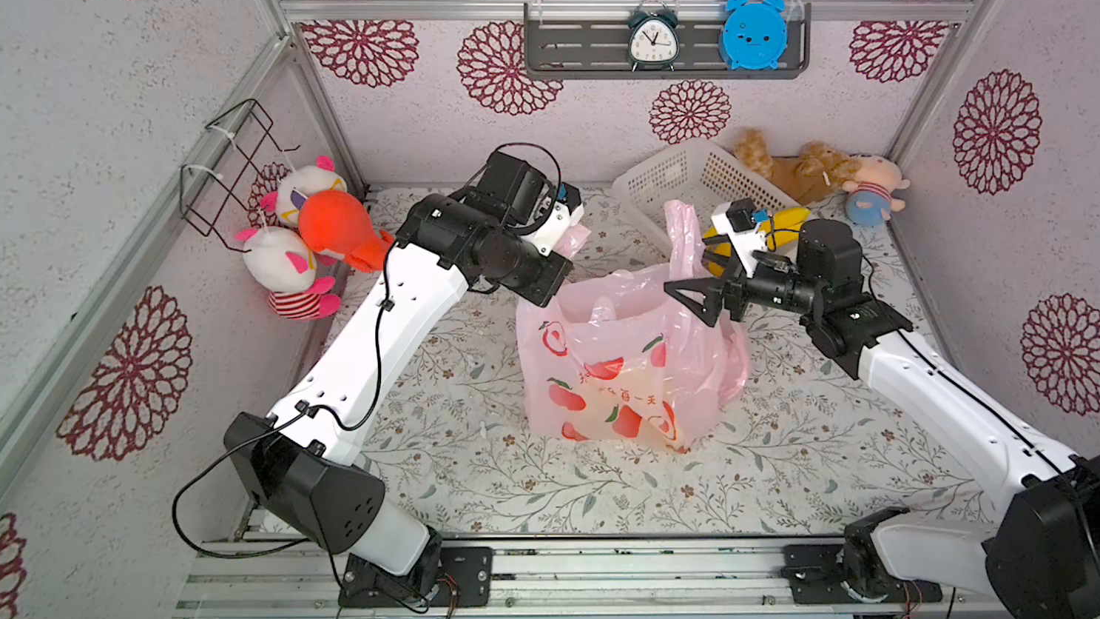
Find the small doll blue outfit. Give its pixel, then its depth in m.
(869, 201), 1.123 m
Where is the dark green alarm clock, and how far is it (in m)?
(653, 41), 0.918 m
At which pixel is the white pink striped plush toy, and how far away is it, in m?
(277, 259), 0.839 m
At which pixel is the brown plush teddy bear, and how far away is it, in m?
(820, 169), 1.093 m
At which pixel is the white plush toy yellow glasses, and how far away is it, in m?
(303, 181), 0.972 m
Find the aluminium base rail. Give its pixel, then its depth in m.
(246, 585), 0.762 m
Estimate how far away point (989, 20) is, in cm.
94.4
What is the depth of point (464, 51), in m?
1.027
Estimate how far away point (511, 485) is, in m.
0.837
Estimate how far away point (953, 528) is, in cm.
55.9
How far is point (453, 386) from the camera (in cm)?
94.0
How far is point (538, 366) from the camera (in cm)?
74.9
